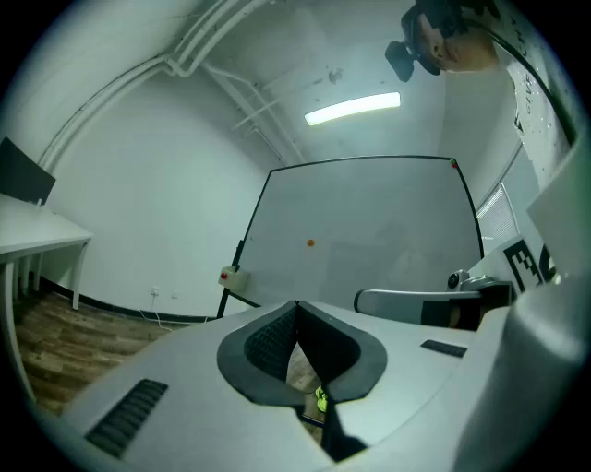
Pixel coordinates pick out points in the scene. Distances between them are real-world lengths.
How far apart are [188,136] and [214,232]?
4.624 ft

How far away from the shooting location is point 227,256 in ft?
6.841

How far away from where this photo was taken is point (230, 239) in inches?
83.08

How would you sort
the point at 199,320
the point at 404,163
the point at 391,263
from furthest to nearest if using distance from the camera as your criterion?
the point at 199,320
the point at 404,163
the point at 391,263

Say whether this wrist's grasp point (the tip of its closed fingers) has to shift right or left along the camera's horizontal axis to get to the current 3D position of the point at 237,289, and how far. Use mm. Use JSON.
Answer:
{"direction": "left", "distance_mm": 319}

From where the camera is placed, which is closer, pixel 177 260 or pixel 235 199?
pixel 177 260

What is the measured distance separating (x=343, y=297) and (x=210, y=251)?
1.956 meters

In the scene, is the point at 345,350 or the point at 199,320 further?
the point at 199,320

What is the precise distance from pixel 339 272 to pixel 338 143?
9.602 ft

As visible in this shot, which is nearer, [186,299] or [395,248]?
[395,248]

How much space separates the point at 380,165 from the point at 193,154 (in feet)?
7.017

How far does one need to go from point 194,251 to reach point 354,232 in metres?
1.967

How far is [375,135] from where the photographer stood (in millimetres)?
2166

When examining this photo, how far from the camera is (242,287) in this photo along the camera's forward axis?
71.6 centimetres

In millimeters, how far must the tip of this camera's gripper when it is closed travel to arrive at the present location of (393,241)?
573

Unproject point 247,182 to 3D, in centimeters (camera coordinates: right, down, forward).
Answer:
(-85.5, -92.4, 228.8)

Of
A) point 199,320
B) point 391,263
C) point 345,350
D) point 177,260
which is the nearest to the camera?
point 345,350

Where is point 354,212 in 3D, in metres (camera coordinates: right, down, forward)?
(0.280, -0.106, 0.636)

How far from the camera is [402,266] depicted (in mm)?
467

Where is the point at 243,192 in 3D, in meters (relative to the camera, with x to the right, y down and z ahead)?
(-0.896, -0.726, 2.245)

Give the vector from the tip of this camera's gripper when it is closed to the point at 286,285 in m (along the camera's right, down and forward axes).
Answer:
(-0.051, 0.189, 0.528)

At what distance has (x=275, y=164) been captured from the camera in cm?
282.0

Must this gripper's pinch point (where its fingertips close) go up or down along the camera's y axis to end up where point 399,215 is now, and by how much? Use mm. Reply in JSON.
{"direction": "up", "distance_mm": 140}

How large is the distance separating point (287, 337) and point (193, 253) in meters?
2.085

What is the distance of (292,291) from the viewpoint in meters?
0.616

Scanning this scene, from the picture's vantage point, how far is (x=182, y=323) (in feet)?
4.996

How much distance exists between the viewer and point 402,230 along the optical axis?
51.4cm
